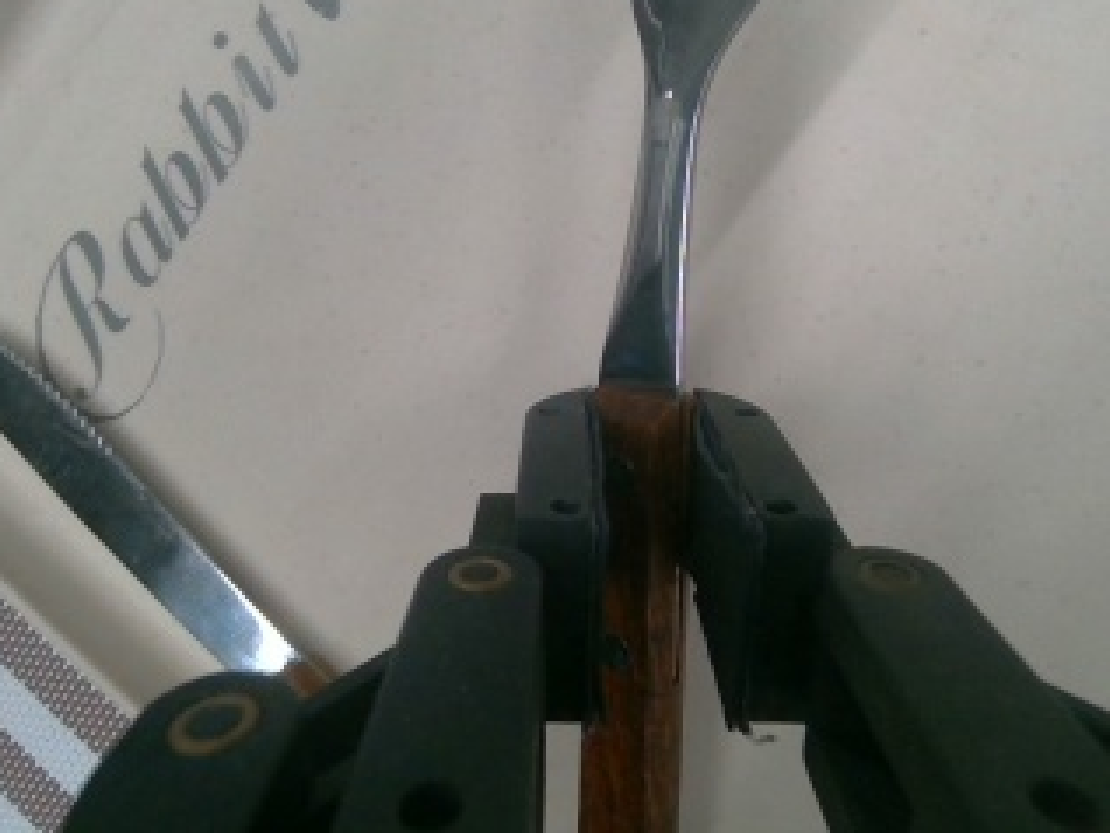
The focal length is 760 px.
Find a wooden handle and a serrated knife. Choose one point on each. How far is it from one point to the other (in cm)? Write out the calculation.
Wooden handle: pixel (632, 740), depth ≈ 9.6 cm
Serrated knife: pixel (29, 411), depth ≈ 14.8 cm
Gap across the image ≈ 12.1 cm
Depth gap = 14.8 − 9.6 = 5.2 cm
Distance = √(gap across the image² + depth gap²) = √(12.1² + 5.2²) = 13.2 cm
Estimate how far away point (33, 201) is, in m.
0.149
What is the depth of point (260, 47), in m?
0.139
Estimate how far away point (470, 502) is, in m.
0.136
